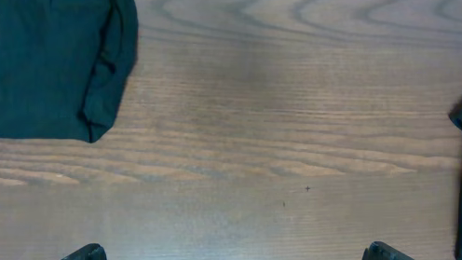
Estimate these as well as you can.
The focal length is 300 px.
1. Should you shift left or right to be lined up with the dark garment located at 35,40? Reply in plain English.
Left, that's it.
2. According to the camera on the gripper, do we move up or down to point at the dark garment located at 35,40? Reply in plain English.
Nudge it up.
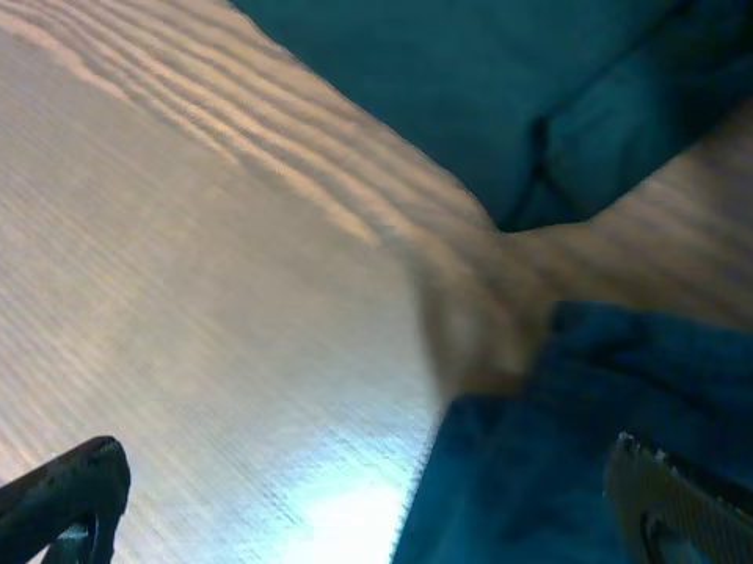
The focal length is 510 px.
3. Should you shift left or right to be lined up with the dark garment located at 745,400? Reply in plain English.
Right, that's it.
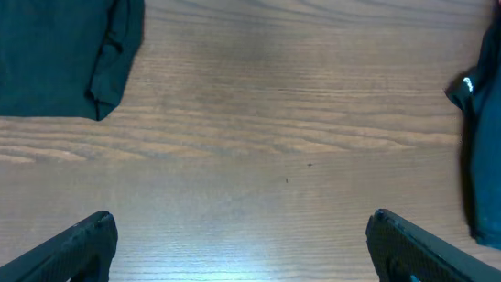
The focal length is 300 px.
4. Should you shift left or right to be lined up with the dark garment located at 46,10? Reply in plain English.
Left, that's it.
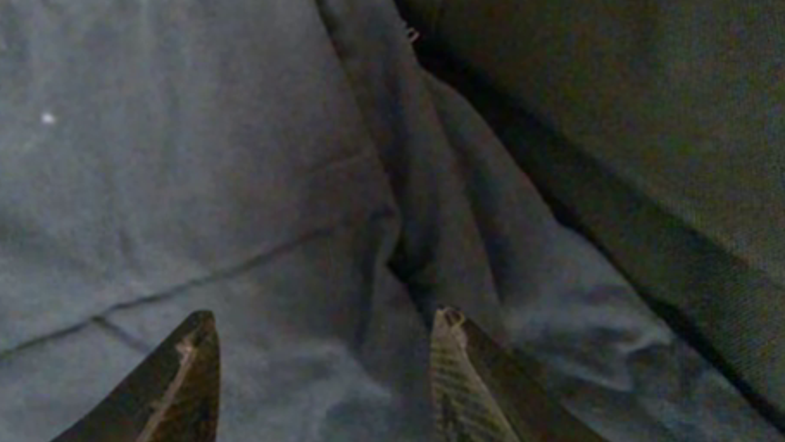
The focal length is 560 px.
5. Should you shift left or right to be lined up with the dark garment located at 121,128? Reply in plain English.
Left, that's it.
